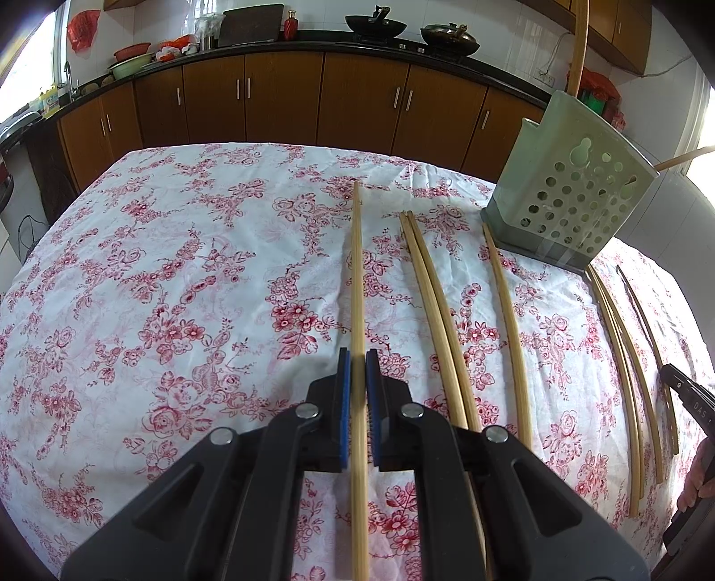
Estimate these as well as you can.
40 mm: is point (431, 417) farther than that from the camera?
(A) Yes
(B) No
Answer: A
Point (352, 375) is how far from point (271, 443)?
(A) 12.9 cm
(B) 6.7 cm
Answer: B
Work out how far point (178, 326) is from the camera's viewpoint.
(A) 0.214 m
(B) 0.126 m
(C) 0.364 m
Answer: B
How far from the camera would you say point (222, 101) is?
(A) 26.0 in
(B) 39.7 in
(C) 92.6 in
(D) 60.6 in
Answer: B
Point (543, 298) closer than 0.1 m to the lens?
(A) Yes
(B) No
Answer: B
